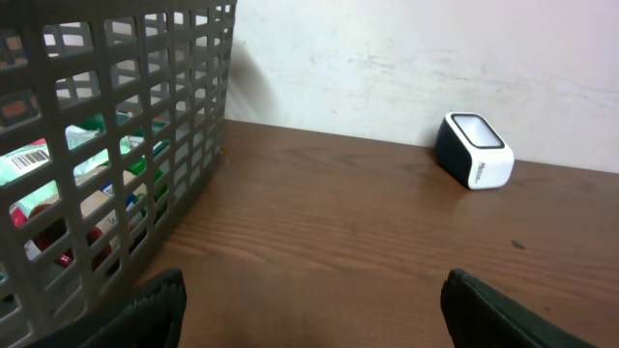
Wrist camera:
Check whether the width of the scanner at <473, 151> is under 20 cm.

Yes.

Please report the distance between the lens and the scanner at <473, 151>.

The scanner at <473, 151> sits about 475 mm away.

